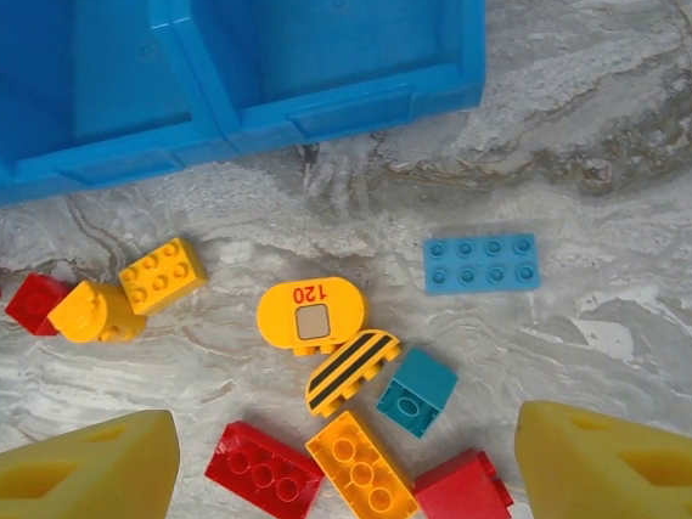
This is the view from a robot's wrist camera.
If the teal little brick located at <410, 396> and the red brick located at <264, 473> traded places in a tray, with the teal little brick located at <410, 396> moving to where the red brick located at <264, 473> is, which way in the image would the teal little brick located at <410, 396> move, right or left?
Left
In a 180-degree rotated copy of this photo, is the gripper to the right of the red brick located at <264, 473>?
No
